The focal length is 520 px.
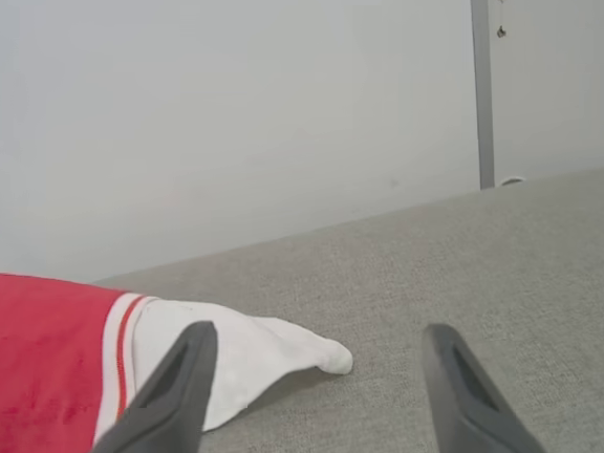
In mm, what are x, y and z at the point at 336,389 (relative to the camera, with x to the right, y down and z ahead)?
(16, 76, 239)

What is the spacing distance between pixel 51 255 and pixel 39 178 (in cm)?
8.7

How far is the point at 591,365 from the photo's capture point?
0.728 ft

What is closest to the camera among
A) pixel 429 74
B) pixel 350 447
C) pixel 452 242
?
pixel 350 447

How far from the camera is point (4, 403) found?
0.242 m

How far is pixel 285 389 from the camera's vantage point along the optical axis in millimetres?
245

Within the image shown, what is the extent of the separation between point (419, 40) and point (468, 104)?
86mm

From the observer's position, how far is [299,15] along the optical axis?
0.491 metres

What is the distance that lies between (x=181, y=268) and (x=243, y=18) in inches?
9.61

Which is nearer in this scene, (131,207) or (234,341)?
(234,341)

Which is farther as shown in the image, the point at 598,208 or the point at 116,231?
the point at 116,231

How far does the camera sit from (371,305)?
0.952 ft

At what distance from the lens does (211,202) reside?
1.830ft

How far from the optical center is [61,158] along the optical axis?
20.61 inches

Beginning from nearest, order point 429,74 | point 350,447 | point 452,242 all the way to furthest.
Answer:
point 350,447
point 452,242
point 429,74

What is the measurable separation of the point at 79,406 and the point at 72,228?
0.351 m

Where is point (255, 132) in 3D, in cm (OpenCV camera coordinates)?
(-4.6, -9.4, 53.1)

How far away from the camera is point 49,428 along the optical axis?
0.236 meters

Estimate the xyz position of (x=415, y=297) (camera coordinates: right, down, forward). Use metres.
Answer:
(0.064, 0.040, 0.288)

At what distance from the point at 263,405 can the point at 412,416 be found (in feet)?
0.224

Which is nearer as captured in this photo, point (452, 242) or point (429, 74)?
point (452, 242)

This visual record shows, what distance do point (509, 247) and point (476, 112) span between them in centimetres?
27.2

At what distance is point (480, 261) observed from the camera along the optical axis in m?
0.310
